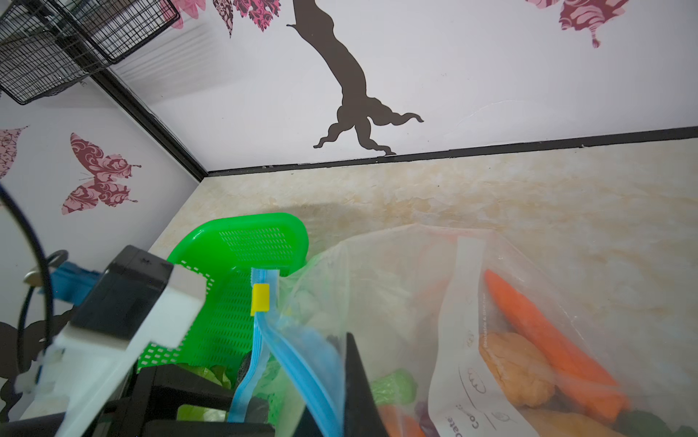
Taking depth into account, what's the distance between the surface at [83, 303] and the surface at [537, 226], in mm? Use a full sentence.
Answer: The real-world distance between the surface at [83, 303] and the surface at [537, 226] is approximately 421 millimeters.
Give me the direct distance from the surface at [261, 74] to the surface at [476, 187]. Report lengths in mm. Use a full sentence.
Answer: Measured point to point, the surface at [261, 74] and the surface at [476, 187] are 449 millimeters apart.
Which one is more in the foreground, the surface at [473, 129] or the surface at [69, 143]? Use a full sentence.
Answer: Out of the surface at [473, 129] and the surface at [69, 143], closest to the camera is the surface at [473, 129].
